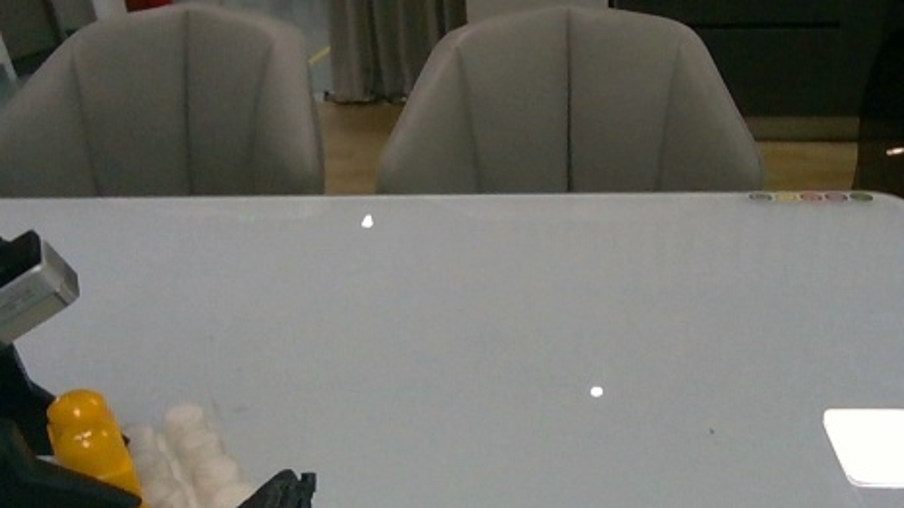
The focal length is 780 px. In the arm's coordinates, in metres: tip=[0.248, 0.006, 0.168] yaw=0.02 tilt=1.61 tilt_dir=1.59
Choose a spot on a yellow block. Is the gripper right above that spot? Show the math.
Yellow block: at (100, 448)
Where the gripper would land: below the image
Gap right in the image ≈ -0.229 m
Gap up in the image ≈ 0.229 m
Image right, in the arm's axes = (cos(yaw), sin(yaw)) = (cos(0.02), sin(0.02)) = (1.000, 0.020)
Image up, in the arm's axes = (-sin(yaw), cos(yaw)) = (-0.020, 1.000)
Move = gap right · image right + gap up · image up = -0.229 · (1.000, 0.020) + 0.229 · (-0.020, 1.000) = (-0.234, 0.224) m
New position = tip + move = (0.248, 0.006) + (-0.234, 0.224) = (0.014, 0.230) m
Length of the move = √((-0.234)² + 0.224²) = 0.324 m
Lined up (within 0.02 m)? 0.324 ≥ 0.02, so no
